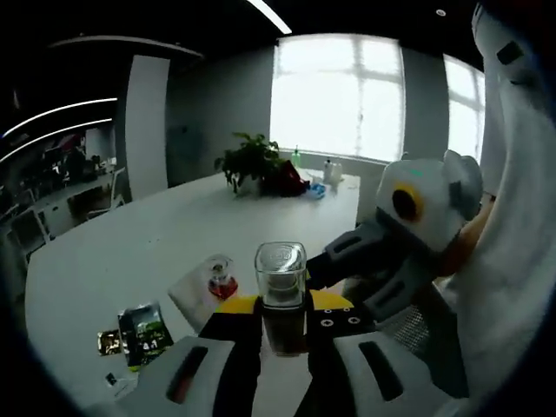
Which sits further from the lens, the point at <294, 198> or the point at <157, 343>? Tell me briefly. Probably the point at <294, 198>.
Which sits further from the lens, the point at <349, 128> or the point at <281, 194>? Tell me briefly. Probably the point at <349, 128>.
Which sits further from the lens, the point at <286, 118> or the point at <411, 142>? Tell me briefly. Probably the point at <286, 118>.
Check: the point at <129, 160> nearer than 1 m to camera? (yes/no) No
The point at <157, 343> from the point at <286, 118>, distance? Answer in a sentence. It comes to 2.59 m.
